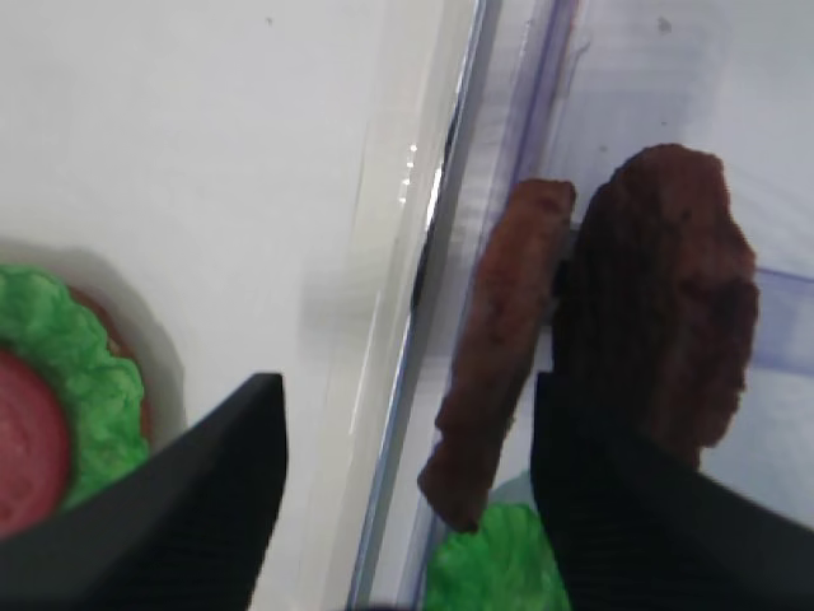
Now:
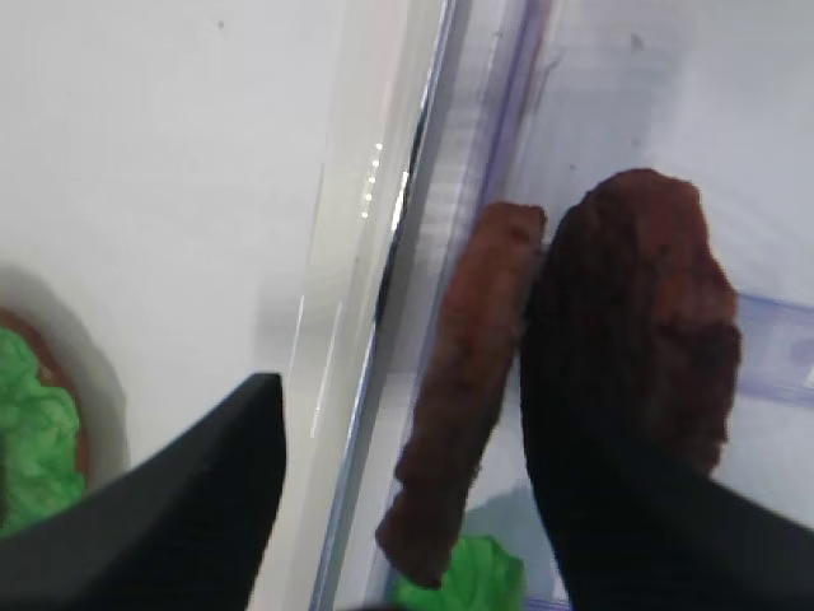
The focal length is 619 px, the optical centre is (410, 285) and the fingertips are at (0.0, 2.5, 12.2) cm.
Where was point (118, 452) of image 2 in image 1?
[177, 421]
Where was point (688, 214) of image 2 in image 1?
[710, 182]
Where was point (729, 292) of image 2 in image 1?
[747, 252]
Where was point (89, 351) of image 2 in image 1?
[151, 328]
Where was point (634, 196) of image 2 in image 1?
[659, 168]
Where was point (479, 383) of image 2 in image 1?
[511, 338]
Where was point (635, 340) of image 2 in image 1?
[659, 300]
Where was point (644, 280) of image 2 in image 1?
[667, 243]
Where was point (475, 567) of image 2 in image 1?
[510, 533]
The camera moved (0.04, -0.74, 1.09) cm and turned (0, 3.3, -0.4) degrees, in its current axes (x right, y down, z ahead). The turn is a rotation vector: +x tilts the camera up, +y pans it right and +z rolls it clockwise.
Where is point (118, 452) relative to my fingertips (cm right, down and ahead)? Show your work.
Same point in image 1: (177, 421)
Lens distortion: small
Corrected for the turn = (177, 421) rotated by (0, -3.3, 0.4) degrees = (134, 422)
Disparity in y = 422 - 452 = -30 px
Pixels from centre = 422 - 285 = 137 px
Depth = (focal length * move down - pixels from centre * move ahead) / disparity = (619 * (-0.74) - 137 * 1.09) / (-30) = (-458.06 - 149.33) / (-30) = -607.39 / (-30) = 20.2 cm
Right of the camera = (x - centre x) * depth / focal length = (118 - 410) * 20.2 / 619 = -9.5 cm
Down from the camera = (y - centre y) * depth / focal length = (452 - 285) * 20.2 / 619 = 5.4 cm
Offset = (right, down, depth) - fingertips = (-9.5, 5.4, 20.2) - (0.0, 2.5, 12.2) = (-9.5, 2.9, 8.0) cm
If I closed now, would that point be between the fingertips? no
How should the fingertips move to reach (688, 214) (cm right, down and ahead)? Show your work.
Same point in image 1: (710, 182)
Lens distortion: small
Corrected for the turn = (710, 182) rotated by (0, -3.3, 0.4) degrees = (668, 187)
Disparity in y = 187 - 214 = -27 px
Pixels from centre = 187 - 285 = -98 px
Depth = (focal length * move down - pixels from centre * move ahead) / disparity = (619 * (-0.74) - (-98) * 1.09) / (-27) = (-458.06 - (-106.82)) / (-27) = -351.24 / (-27) = 13.0 cm
Right of the camera = (x - centre x) * depth / focal length = (688 - 410) * 13.0 / 619 = 5.8 cm
Down from the camera = (y - centre y) * depth / focal length = (214 - 285) * 13.0 / 619 = -1.5 cm
Offset = (right, down, depth) - fingertips = (5.8, -1.5, 13.0) - (0.0, 2.5, 12.2) = (5.8, -4.0, 0.8) cm
If I closed now, would that point be between the fingertips? no
